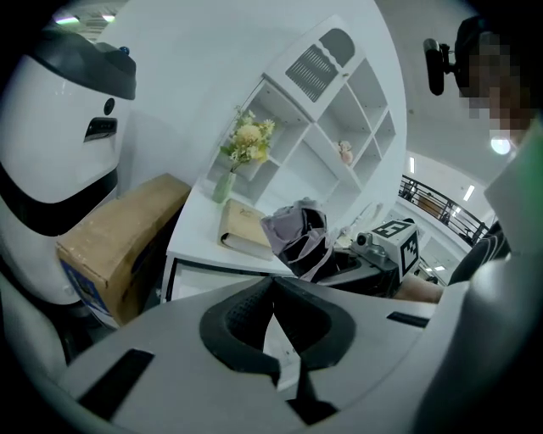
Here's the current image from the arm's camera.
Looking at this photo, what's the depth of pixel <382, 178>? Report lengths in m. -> 1.337 m.
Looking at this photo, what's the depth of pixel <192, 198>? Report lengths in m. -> 0.388 m.
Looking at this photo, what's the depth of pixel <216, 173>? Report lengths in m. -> 0.688 m.
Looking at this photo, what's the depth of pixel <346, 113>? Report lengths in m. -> 0.637 m.
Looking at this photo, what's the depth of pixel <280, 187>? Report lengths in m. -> 0.914 m.
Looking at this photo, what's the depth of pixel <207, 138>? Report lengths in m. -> 0.591 m.
